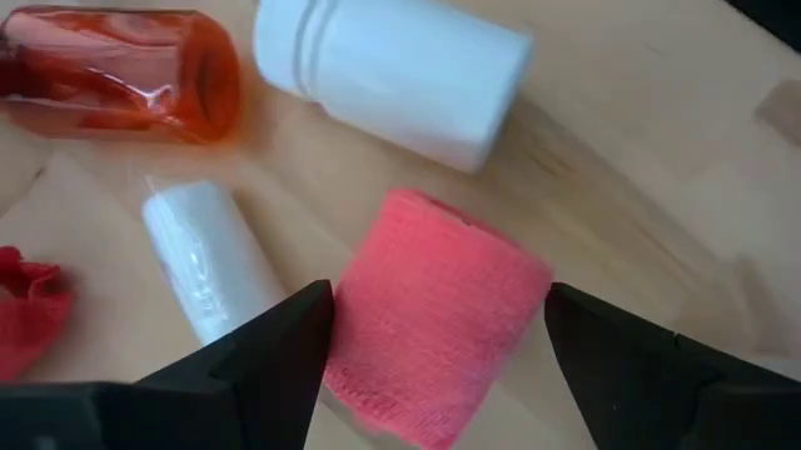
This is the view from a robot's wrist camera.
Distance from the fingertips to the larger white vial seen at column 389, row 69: 7.0 cm.
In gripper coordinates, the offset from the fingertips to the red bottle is 11.1 cm to the left, 6.0 cm up and 5.6 cm forward.
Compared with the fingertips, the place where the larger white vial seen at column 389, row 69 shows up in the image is higher.
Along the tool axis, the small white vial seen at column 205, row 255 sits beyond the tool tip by 4.0 cm.
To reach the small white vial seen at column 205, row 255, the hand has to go left.
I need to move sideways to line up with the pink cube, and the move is 0.2 cm to the left.
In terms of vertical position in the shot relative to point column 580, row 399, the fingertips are further up.
